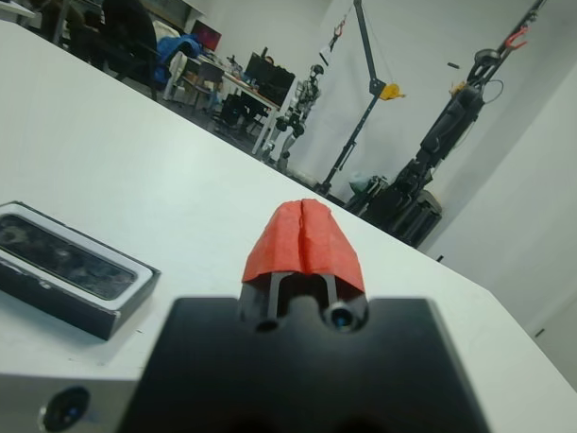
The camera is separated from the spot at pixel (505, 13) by 8.3 feet.
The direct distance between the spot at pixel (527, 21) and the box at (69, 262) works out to 7.9 feet.
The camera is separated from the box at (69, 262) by 0.5 feet.
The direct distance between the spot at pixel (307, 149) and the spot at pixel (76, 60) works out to 9.0 feet.
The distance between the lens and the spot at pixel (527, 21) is 5.3 feet.
